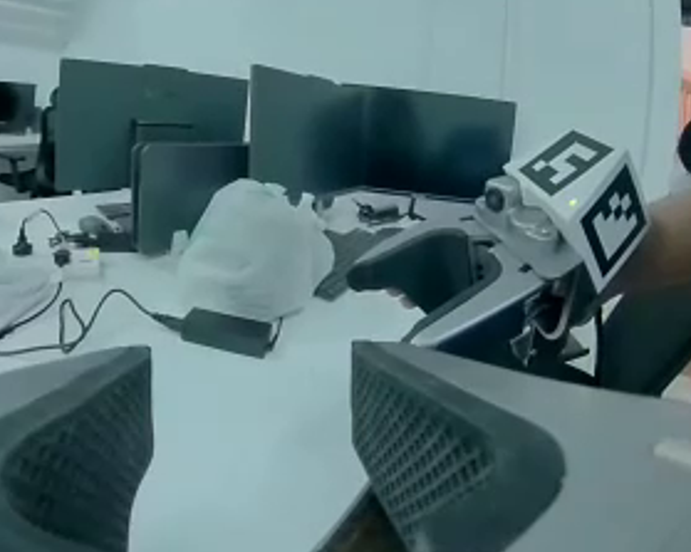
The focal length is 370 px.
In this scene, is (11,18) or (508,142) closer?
(508,142)

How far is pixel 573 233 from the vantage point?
214 millimetres

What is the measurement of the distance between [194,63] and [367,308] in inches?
74.94

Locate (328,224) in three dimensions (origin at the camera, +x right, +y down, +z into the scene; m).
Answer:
(-0.053, -0.165, 1.205)

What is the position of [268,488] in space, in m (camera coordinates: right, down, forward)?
(-0.065, 0.209, 0.354)

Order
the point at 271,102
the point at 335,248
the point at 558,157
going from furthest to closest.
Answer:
the point at 335,248, the point at 271,102, the point at 558,157

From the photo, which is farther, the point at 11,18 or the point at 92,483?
the point at 11,18

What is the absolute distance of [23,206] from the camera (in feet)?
2.782

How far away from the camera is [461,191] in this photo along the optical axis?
127.5 cm

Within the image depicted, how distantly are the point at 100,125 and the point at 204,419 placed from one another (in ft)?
2.367

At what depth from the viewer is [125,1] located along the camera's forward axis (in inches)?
76.84

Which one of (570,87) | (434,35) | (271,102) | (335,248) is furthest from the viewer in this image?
(434,35)

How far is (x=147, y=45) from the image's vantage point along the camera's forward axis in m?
1.955

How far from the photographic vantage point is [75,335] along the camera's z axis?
0.466 meters

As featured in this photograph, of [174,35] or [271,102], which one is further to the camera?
[174,35]

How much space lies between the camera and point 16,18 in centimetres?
187.3

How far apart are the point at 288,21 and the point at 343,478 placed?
70.80 inches

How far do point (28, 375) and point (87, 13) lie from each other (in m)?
3.808

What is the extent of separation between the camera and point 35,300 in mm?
479

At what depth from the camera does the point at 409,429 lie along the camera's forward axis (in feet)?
0.285

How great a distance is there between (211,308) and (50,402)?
20.73 inches

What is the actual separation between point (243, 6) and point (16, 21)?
2.442 m

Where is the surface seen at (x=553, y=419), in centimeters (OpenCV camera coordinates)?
(3.6, 2.6, 6.6)
